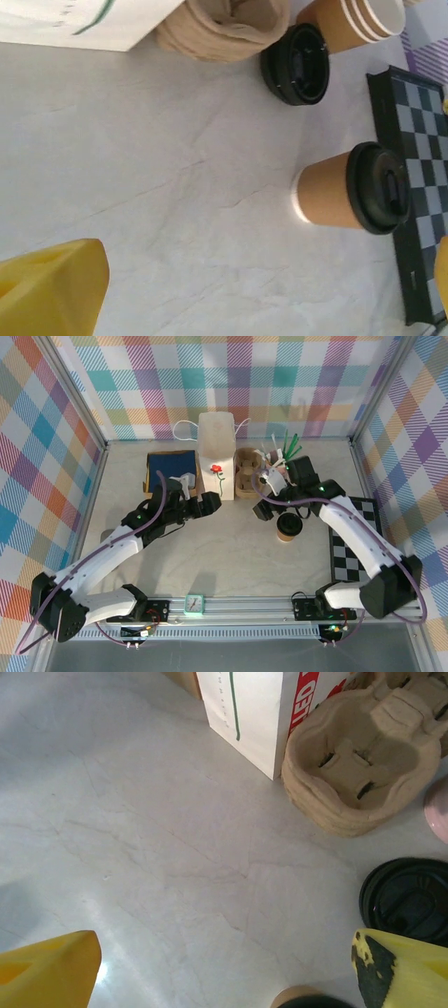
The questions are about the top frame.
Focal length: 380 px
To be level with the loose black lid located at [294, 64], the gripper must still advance 13.2 inches.
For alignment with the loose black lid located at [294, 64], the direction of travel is right.
